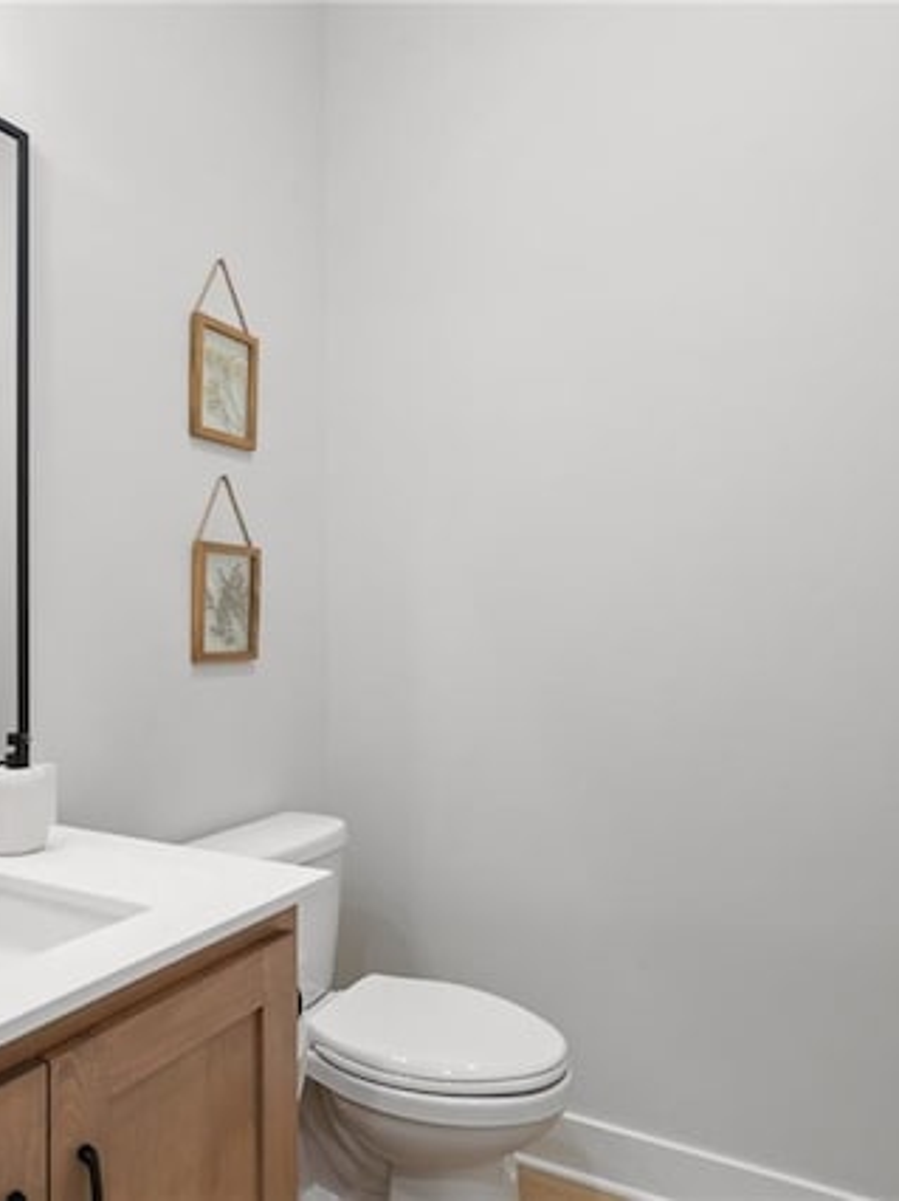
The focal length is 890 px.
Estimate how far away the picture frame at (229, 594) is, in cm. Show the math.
Edges: (226, 541), (224, 663)
Actual size ≈ 25.5 cm
Size in pixels = √((226 − 224)² + (663 − 541)²) = 122 px
Depth = focal length × actual size ÷ size in pixels = 890 × 25.5 ÷ 122 = 186.0 cm
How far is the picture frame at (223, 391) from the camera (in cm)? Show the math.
Edges: (223, 320), (221, 445)
Actual size ≈ 26.1 cm
Size in pixels = √((223 − 221)² + (445 − 320)²) = 125 px
Depth = focal length × actual size ÷ size in pixels = 890 × 26.1 ÷ 125 = 185.8 cm
